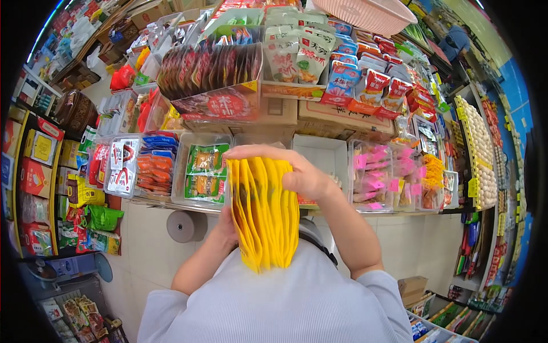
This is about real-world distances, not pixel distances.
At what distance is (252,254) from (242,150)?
0.491ft

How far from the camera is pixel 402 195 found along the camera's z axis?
1.618 ft

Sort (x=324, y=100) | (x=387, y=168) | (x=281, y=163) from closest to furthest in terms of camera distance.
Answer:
1. (x=281, y=163)
2. (x=324, y=100)
3. (x=387, y=168)

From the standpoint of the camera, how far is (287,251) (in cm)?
25.3

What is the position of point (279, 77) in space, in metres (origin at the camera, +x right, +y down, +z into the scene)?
(0.019, -0.207, 0.342)

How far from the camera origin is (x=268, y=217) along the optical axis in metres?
0.23

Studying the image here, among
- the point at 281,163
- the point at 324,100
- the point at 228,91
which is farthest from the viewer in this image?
the point at 324,100

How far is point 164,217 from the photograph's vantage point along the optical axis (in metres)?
1.08

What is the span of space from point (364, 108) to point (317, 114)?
0.12 meters

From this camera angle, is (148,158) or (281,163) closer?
(281,163)

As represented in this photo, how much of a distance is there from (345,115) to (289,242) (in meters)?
0.32

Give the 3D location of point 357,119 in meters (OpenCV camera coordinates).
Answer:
(0.219, -0.135, 0.388)

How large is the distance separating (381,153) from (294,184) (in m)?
0.40

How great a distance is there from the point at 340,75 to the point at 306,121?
0.458ft

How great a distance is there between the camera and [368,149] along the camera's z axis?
0.45 meters

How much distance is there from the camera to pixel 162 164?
40.5cm

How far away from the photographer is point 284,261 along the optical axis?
0.25 meters

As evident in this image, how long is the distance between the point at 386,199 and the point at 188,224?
1.15 m

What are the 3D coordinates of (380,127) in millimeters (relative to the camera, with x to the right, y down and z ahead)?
(290, -120, 384)

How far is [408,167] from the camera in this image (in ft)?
1.52

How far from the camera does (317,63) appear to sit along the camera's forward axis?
0.27 metres

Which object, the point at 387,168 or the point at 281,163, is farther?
the point at 387,168

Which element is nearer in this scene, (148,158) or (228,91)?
(228,91)
